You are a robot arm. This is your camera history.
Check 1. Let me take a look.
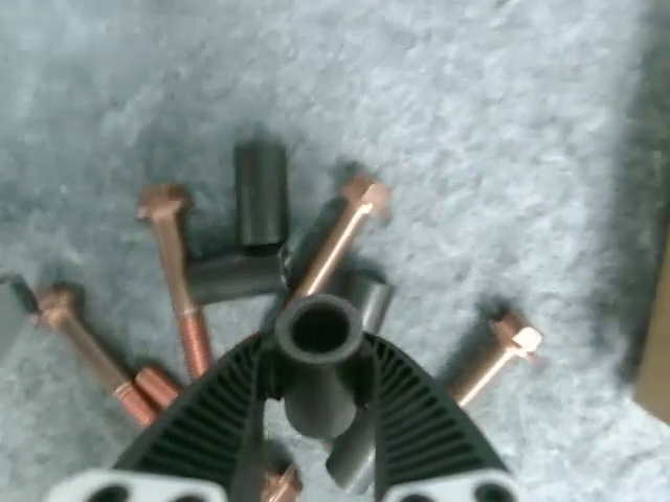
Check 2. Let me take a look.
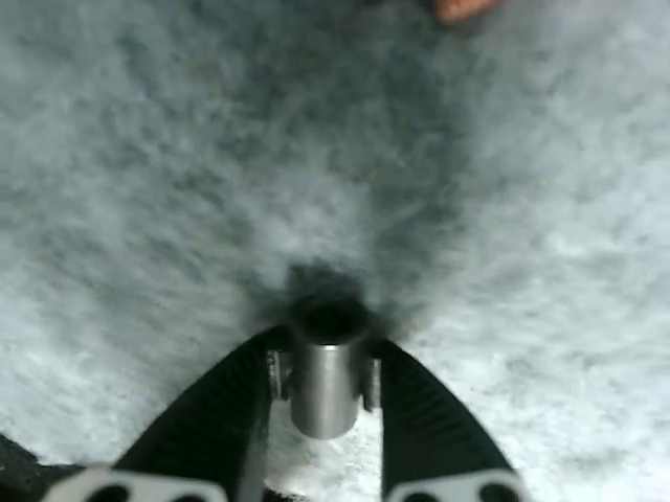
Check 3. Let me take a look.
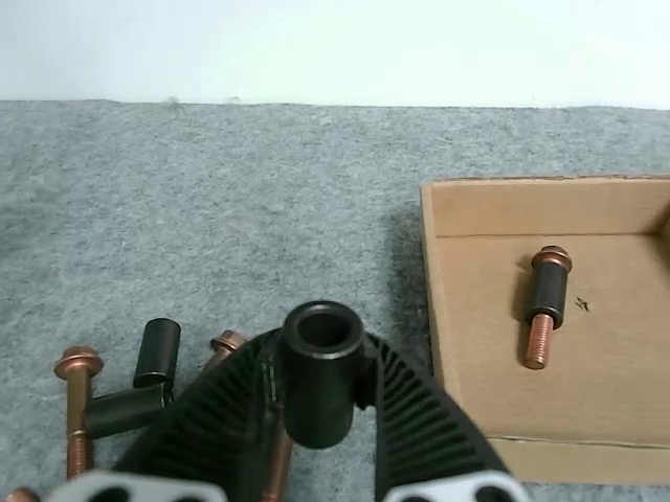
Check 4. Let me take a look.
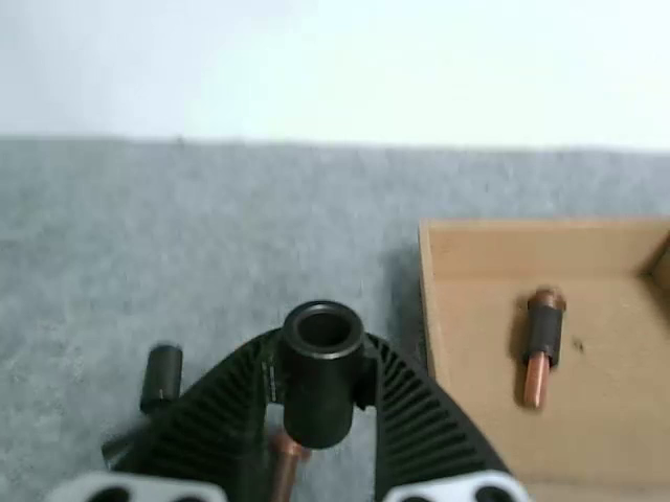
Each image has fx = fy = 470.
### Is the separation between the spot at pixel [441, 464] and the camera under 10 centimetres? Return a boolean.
True

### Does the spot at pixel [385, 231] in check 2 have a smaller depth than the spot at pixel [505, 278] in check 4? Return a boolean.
True

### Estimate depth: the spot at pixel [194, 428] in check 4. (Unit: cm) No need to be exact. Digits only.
8

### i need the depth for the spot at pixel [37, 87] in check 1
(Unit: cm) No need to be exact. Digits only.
18

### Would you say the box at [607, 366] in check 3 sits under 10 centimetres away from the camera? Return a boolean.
False

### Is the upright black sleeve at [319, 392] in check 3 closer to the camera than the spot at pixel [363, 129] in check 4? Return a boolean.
True

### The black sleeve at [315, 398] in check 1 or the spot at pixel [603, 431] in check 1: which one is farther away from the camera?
spot at pixel [603, 431] in check 1

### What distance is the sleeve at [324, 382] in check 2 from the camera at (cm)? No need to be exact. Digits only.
11

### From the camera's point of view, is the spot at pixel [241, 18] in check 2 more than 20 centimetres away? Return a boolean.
False

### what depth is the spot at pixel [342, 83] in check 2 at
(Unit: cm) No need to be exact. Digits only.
8

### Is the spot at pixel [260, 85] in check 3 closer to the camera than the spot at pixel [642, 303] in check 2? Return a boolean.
False

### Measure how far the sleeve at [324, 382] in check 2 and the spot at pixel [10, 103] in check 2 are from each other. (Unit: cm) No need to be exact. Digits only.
8

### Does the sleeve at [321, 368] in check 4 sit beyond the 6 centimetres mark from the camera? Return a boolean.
True

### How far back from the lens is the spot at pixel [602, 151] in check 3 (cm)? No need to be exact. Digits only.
36

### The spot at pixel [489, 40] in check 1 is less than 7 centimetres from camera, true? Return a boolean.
False

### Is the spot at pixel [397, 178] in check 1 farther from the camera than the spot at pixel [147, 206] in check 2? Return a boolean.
True

